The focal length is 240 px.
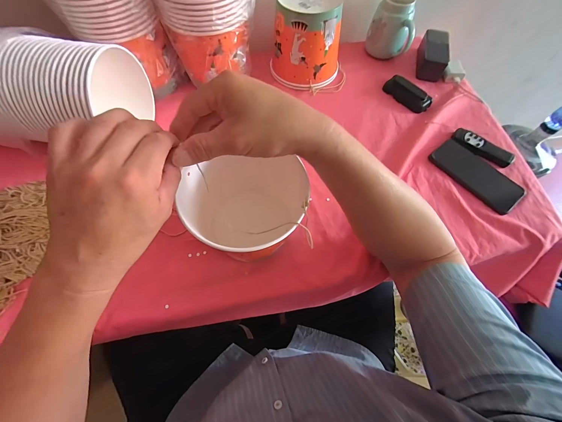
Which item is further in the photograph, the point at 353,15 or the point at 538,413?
the point at 353,15

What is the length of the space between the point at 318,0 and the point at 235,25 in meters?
0.181

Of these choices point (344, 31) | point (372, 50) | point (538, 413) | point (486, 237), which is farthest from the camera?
point (344, 31)

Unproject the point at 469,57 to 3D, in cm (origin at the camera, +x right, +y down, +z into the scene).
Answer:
(85.6, -69.7, 109.3)

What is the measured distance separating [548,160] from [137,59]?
146.6cm

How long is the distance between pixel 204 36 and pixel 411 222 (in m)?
0.460

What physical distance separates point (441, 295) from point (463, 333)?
0.136 ft

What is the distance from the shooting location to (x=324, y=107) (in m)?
0.536

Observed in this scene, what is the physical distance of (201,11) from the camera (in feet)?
1.283

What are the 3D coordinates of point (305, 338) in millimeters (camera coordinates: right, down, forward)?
(59, 300, 565)

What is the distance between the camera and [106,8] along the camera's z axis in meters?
0.374

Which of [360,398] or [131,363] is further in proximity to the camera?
[131,363]

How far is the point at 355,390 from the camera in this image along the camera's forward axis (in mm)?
280

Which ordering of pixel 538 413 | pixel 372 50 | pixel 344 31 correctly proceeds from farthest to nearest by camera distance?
pixel 344 31, pixel 372 50, pixel 538 413

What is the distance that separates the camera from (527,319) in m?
0.453

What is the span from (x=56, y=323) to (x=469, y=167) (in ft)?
2.073

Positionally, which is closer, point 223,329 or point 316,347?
point 316,347

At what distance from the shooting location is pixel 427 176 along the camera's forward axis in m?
0.464

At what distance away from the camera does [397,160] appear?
1.519ft

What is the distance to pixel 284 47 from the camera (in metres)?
0.508

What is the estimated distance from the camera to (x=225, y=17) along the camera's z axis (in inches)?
15.98

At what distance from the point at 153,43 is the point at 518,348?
668 millimetres

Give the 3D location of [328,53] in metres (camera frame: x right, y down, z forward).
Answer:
(0.103, -0.337, 0.514)
